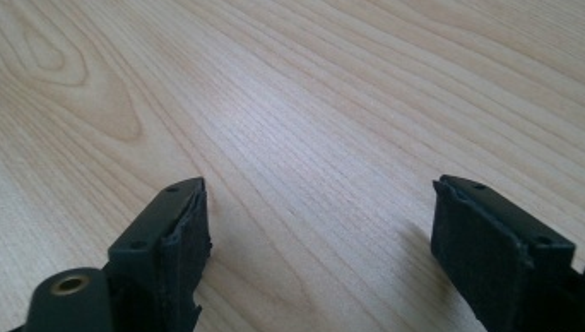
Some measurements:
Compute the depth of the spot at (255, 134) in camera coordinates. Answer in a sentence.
From where the picture was taken, the spot at (255, 134) is about 12.7 cm away.
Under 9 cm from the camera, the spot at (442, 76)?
No.
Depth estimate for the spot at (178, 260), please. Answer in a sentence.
Seen from the camera, the spot at (178, 260) lies at a depth of 6.7 cm.
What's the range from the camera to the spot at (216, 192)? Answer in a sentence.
Seen from the camera, the spot at (216, 192) lies at a depth of 11.5 cm.
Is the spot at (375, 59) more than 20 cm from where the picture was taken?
No.
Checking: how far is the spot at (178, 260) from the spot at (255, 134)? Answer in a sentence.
The Euclidean distance from the spot at (178, 260) to the spot at (255, 134) measures 6.7 cm.
